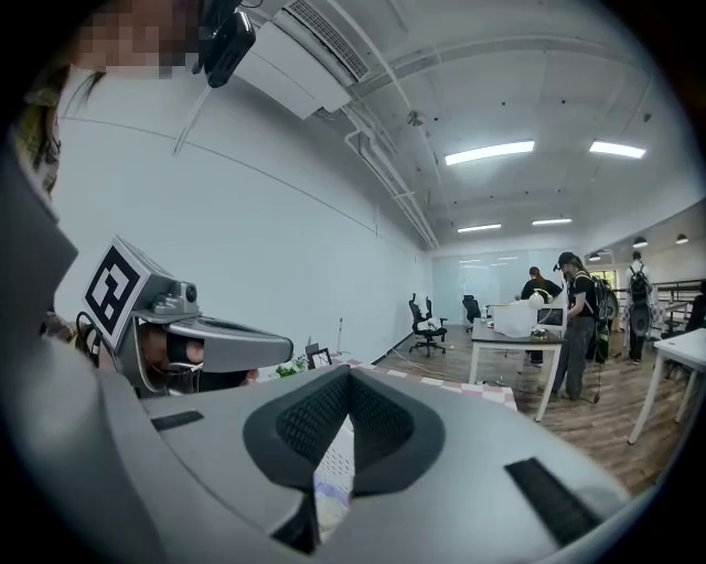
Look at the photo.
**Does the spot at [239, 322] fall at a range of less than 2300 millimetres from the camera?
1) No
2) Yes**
2

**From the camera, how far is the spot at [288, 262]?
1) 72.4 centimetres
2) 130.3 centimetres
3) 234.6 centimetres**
2

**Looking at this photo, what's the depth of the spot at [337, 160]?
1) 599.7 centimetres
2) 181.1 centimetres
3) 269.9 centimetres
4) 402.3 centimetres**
2

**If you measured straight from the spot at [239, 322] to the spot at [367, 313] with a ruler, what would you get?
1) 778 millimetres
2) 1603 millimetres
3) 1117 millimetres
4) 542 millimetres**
2

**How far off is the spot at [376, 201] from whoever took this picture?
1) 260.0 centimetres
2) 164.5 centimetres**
1

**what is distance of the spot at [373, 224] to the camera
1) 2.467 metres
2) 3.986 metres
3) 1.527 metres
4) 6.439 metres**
1

